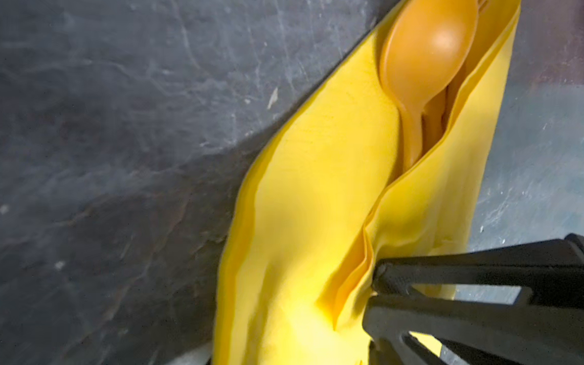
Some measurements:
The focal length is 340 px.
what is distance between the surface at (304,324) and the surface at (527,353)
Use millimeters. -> around 70 millimeters
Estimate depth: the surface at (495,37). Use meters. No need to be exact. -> around 0.14 meters
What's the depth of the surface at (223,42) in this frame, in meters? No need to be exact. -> around 0.09 meters
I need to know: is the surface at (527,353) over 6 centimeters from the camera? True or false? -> true
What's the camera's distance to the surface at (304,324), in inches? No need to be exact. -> around 5 inches
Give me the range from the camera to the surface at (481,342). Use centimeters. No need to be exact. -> around 11 centimeters
